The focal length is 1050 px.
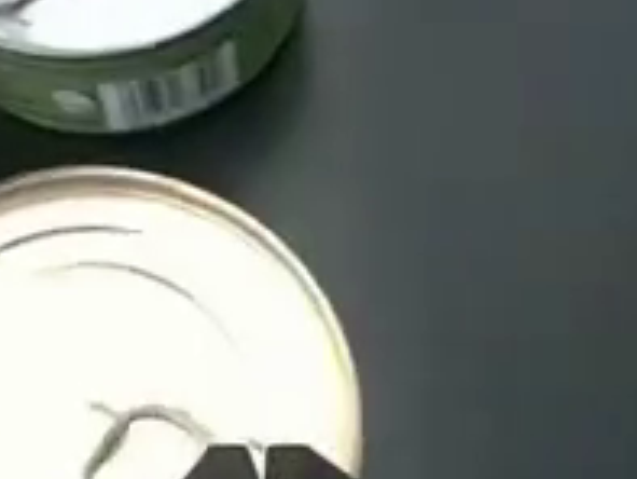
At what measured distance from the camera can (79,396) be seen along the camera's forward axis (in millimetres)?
149

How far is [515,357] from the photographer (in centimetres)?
20.1

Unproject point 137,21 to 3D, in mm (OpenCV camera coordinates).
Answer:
(-35, -41, 198)

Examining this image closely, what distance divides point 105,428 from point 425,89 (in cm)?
11.2

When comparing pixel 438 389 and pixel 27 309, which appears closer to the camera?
pixel 27 309

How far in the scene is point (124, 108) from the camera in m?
0.210

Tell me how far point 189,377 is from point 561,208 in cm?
9.5

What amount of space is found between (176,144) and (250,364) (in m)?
0.081

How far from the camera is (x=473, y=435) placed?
0.639 feet

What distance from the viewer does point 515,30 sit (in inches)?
9.22

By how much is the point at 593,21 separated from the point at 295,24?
63 millimetres

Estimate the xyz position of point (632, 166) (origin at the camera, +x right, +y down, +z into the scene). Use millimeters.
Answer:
(61, -14, 220)

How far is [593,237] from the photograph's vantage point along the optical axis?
0.697 feet

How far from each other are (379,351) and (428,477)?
25 mm

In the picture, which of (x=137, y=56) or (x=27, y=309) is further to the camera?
(x=137, y=56)

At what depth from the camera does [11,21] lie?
200mm

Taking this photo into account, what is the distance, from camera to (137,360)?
0.152 metres

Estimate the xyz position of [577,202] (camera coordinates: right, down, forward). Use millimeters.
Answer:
(50, -7, 216)

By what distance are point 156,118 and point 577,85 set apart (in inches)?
3.43

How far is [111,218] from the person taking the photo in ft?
0.525
